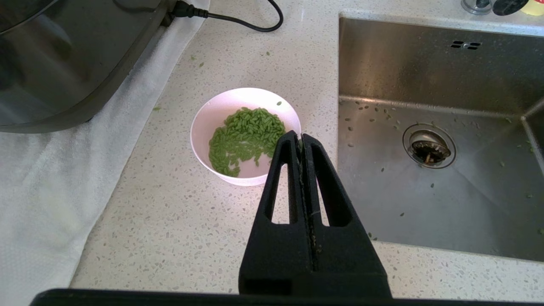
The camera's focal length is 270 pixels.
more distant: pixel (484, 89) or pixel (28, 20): Pixel (484, 89)
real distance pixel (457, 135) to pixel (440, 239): 10.0 inches
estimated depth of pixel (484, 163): 23.1 inches
